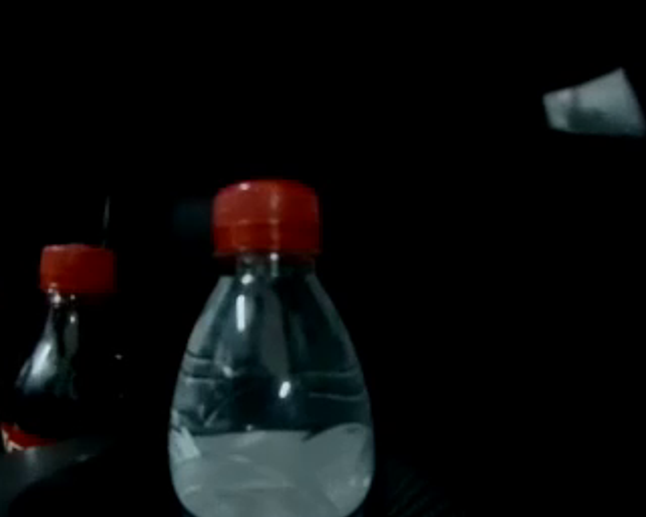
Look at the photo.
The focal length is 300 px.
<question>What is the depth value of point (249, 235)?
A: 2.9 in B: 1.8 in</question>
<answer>A</answer>
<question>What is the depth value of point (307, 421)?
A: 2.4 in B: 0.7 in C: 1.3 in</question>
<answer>A</answer>
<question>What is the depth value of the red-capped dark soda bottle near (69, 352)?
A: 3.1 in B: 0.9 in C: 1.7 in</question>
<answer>A</answer>
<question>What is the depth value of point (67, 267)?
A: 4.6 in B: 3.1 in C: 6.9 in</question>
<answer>B</answer>
